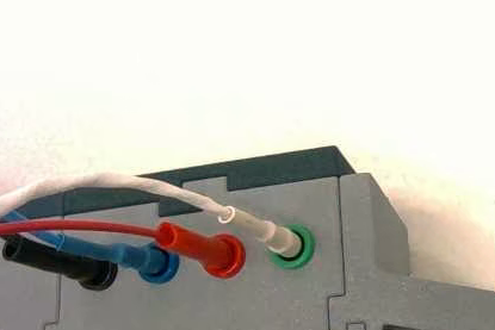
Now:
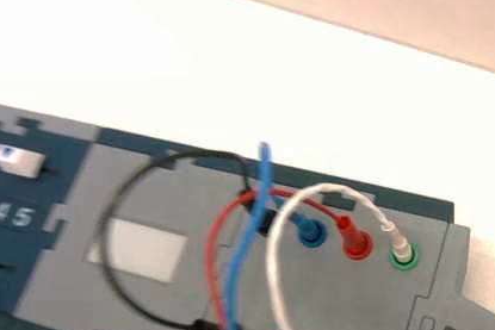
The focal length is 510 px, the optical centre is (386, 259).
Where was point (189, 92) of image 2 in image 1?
[171, 1]
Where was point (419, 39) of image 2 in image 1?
out of view
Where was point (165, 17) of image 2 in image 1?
out of view
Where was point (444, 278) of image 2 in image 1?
moved
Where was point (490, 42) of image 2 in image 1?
out of view
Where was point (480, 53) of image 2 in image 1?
out of view
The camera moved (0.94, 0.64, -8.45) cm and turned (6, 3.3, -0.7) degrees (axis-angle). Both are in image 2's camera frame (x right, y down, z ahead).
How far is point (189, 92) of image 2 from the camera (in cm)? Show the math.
In image 1: (171, 1)
Lens distortion: small
Without the rotation = (171, 1) rotated by (-6, -3.3, 0.7) degrees = (149, 57)
Shift in x = 149 - 189 = -40 px
Pixels from centre = 149 - 386 = -237 px
Depth = (focal length × move right - pixels from centre × move ahead) / shift = (510 × 0.94 - (-237) × (-8.45)) / (-40) = (479.4 - 2002.65) / (-40) = -1523.25 / (-40) = 38.1 cm
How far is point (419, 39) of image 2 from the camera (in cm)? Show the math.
In image 1: out of view, so can't triangulate
Depth ≈ 35.4 cm
